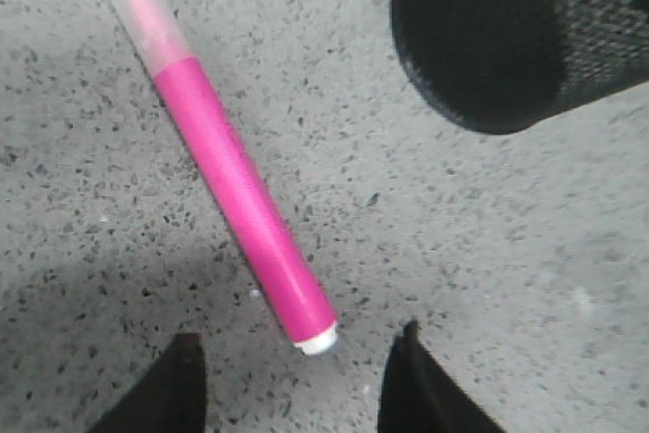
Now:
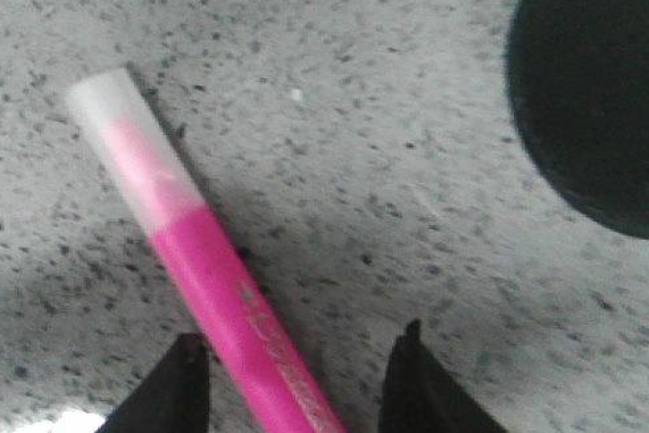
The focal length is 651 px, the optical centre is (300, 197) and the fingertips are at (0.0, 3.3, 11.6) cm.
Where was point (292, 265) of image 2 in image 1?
[250, 118]
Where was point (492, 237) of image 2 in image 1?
[381, 118]
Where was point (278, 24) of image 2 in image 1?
out of view
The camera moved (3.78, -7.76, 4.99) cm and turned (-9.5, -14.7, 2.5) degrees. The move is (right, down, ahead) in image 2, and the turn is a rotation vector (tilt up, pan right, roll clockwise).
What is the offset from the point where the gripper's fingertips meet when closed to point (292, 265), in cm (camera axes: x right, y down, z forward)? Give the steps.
Same point in image 1: (250, 118)
Lens distortion: small
Without the rotation = (250, 118) rotated by (9.5, 14.7, -2.5) degrees = (414, 1)
Disparity in y = 1 - 265 = -264 px
Pixels from centre = 1 - 197 = -196 px
Depth = (focal length * move down - pixels from centre * move ahead) / disparity = (651 * (-7.76) - (-196) * 4.99) / (-264) = (-5051.76 - (-978.04)) / (-264) = -4073.72 / (-264) = 15.4 cm
Right of the camera = (x - centre x) * depth / focal length = (292 - 300) * 15.4 / 651 = -0.2 cm
Down from the camera = (y - centre y) * depth / focal length = (265 - 197) * 15.4 / 651 = 1.6 cm
From the fingertips = (right, down, depth) - fingertips = (-0.2, 1.6, 15.4) - (0.0, 3.3, 11.6) = (-0.2, -1.7, 3.8) cm
Would the fingertips close on that exact spot? no
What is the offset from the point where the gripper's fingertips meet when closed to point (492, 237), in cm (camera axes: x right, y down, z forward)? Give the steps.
Same point in image 1: (381, 118)
Lens distortion: small
Without the rotation = (381, 118) rotated by (9.5, 14.7, -2.5) degrees = (561, -13)
Disparity in y = -13 - 237 = -250 px
Pixels from centre = -13 - 197 = -210 px
Depth = (focal length * move down - pixels from centre * move ahead) / disparity = (651 * (-7.76) - (-210) * 4.99) / (-250) = (-5051.76 - (-1047.9)) / (-250) = -4003.86 / (-250) = 16.0 cm
Right of the camera = (x - centre x) * depth / focal length = (492 - 300) * 16.0 / 651 = 4.7 cm
Down from the camera = (y - centre y) * depth / focal length = (237 - 197) * 16.0 / 651 = 1.0 cm
From the fingertips = (right, down, depth) - fingertips = (4.7, 1.0, 16.0) - (0.0, 3.3, 11.6) = (4.7, -2.3, 4.4) cm
Would the fingertips close on that exact spot? no
